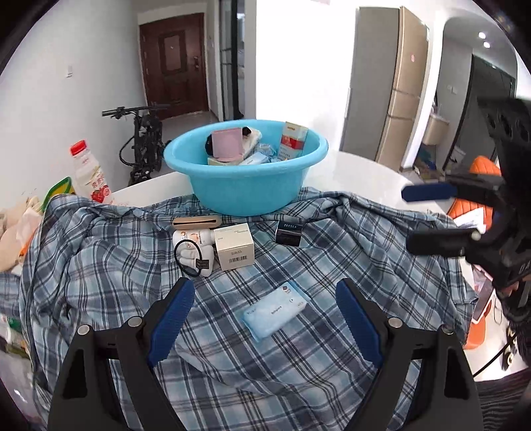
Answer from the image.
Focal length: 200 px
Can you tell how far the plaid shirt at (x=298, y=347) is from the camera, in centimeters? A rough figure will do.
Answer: around 22 centimeters
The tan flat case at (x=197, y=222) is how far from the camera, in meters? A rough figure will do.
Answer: around 0.29 meters
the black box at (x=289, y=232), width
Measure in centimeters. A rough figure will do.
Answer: around 4 centimeters
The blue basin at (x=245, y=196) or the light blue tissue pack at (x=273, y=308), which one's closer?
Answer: the light blue tissue pack
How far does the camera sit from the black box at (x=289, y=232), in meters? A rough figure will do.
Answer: around 0.31 meters
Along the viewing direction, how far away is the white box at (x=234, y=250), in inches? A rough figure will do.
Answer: around 10 inches
